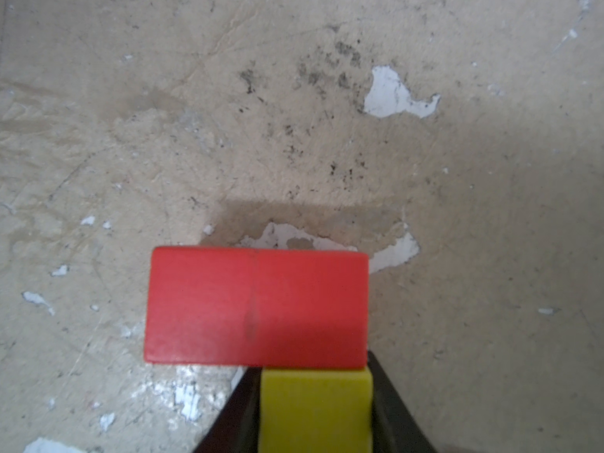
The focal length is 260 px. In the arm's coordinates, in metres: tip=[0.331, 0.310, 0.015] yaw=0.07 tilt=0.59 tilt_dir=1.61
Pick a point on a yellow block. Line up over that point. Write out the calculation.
Yellow block: pixel (315, 411)
Where the gripper would land: (311, 368)
Offset right in the image ≈ 0.001 m
Offset up in the image ≈ -0.001 m
Image right, in the arm's axes = (cos(yaw), sin(yaw)) = (cos(0.07), sin(0.07)) = (0.998, 0.070)
Image up, in the arm's axes = (-sin(yaw), cos(yaw)) = (-0.070, 0.998)
Move = offset right × image right + offset up × image up = 0.001 × (0.998, 0.070) + (-0.001) × (-0.070, 0.998) = (0.001, -0.001) m
Goal = tip + move = (0.331, 0.310) + (0.001, -0.001) = (0.332, 0.309) m
Distance to move = √(0.001² + (-0.001)²) = 0.001 m
Lined up to begin with (within 0.02 m)? 0.001 < 0.02, so yes
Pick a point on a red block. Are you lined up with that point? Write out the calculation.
Red block: pixel (257, 308)
Where the gripper would land: (311, 368)
Offset right in the image ≈ -0.015 m
Offset up in the image ≈ 0.024 m
Image right, in the arm's axes = (cos(yaw), sin(yaw)) = (cos(0.07), sin(0.07)) = (0.998, 0.070)
Image up, in the arm's axes = (-sin(yaw), cos(yaw)) = (-0.070, 0.998)
Move = offset right × image right + offset up × image up = -0.015 × (0.998, 0.070) + 0.024 × (-0.070, 0.998) = (-0.017, 0.023) m
Goal = tip + move = (0.331, 0.310) + (-0.017, 0.023) = (0.314, 0.333) m
Distance to move = √((-0.017)² + 0.023²) = 0.029 m
Lined up (within 0.02 m)? 0.029 ≥ 0.02, so no
